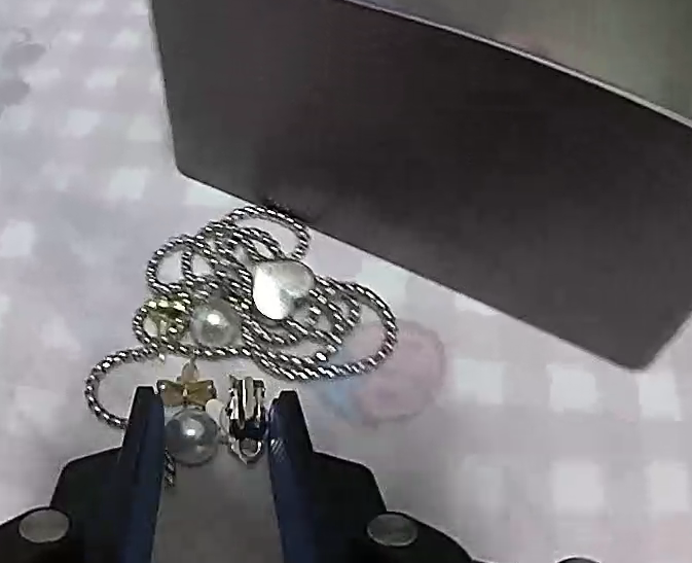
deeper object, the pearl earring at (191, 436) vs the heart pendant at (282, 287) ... heart pendant
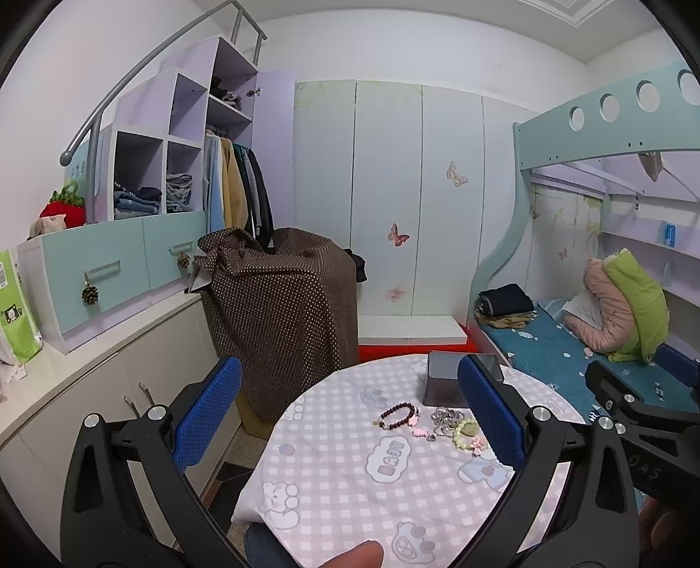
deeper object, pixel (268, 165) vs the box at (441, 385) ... pixel (268, 165)
